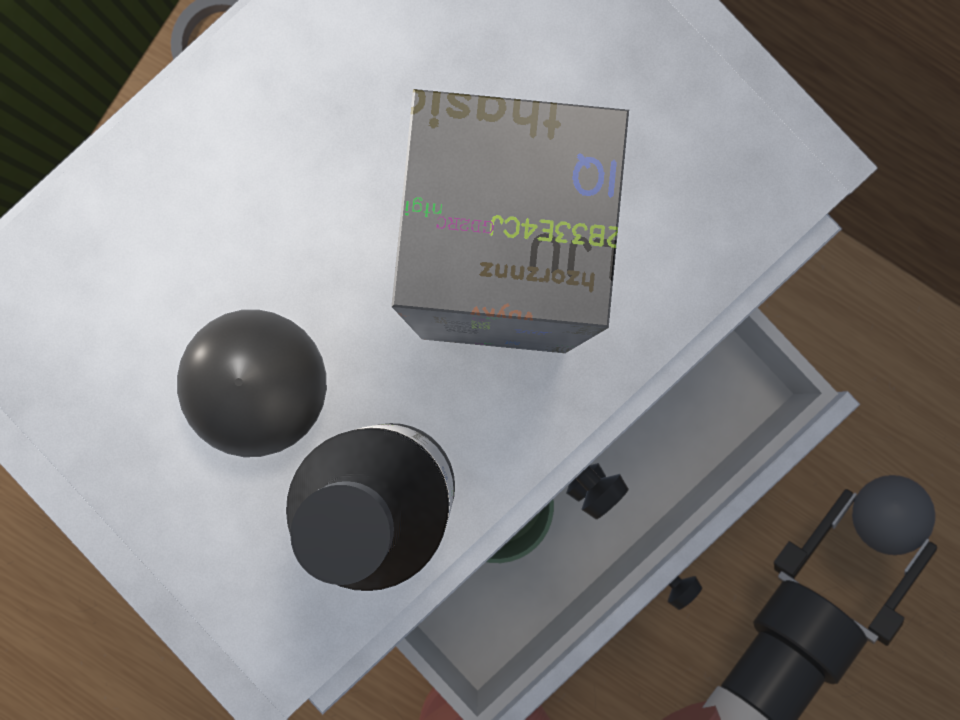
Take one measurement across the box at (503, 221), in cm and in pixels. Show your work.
Real span ≈ 6.8 cm
Opposite edges: (401, 212), (617, 233)
Apparent span = √((617 - 401)² + (233 - 212)²) = 217 px
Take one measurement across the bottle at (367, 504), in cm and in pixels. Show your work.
Real span ≈ 5.9 cm
Opposite edges: (290, 485), (446, 524)
Apparent span = √((446 - 290)² + (524 - 485)²) = 161 px
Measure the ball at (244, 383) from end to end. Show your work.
Real span ≈ 6.5 cm
Opposite edges: (177, 383), (326, 383)
Apparent span = 326 - 177 = 149 px
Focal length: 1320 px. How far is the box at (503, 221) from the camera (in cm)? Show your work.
Distance from the camera = focal length · real span / apparent span = 1320 · 6.8 / 217 = 41.4 cm
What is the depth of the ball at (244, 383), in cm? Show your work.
Distance from the camera = focal length · real span / apparent span = 1320 · 6.5 / 149 = 57.6 cm
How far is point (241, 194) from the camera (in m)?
0.633
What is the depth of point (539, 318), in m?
0.414
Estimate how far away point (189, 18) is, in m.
1.270
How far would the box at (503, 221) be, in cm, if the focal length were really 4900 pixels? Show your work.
Distance from the camera = focal length · real span / apparent span = 4900 · 6.8 / 217 = 153.5 cm
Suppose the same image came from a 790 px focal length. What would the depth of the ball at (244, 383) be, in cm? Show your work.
Distance from the camera = focal length · real span / apparent span = 790 · 6.5 / 149 = 34.5 cm
